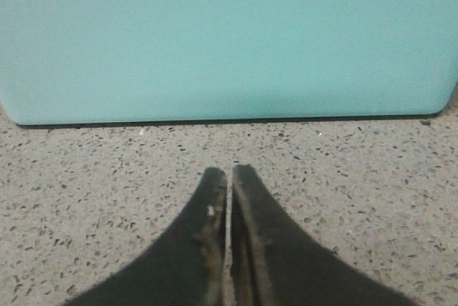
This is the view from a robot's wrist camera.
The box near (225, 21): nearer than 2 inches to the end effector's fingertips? No.
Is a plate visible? No.
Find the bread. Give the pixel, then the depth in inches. This photo doesn't show any bread.
